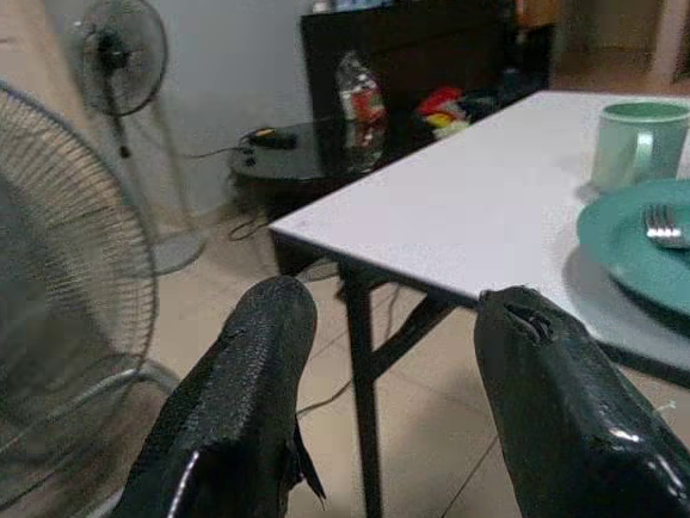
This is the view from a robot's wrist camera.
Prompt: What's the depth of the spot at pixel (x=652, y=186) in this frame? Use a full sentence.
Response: The distance from the camera to the spot at pixel (x=652, y=186) is 0.412 meters.

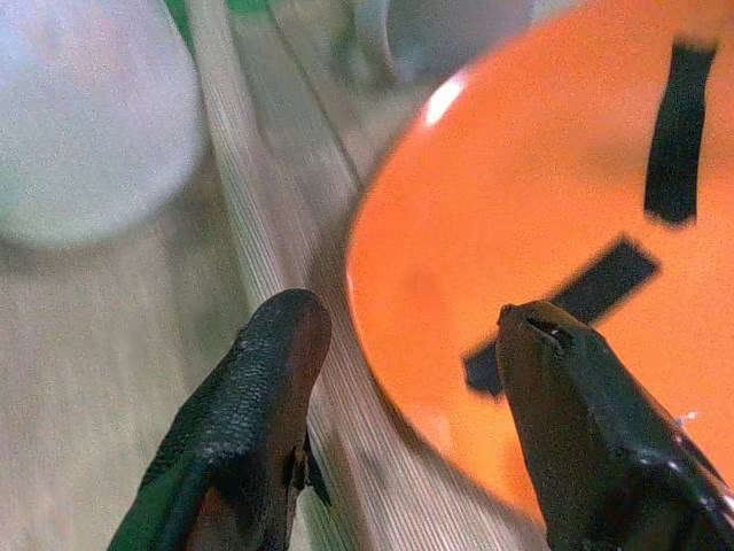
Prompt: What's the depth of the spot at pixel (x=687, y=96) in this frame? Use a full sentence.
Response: The distance from the camera to the spot at pixel (x=687, y=96) is 0.184 meters.

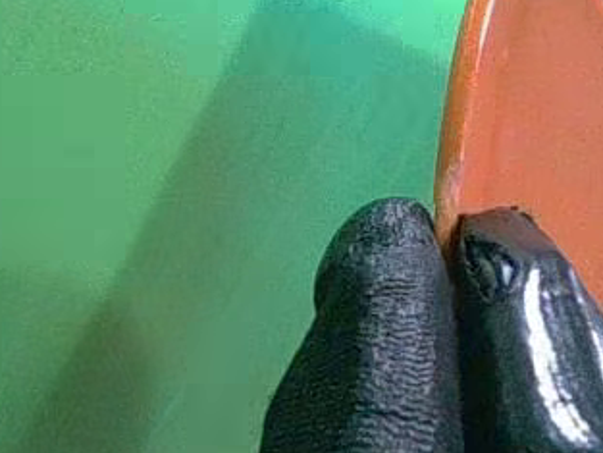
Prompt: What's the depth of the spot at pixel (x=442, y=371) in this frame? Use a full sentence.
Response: The distance from the camera to the spot at pixel (x=442, y=371) is 0.067 meters.

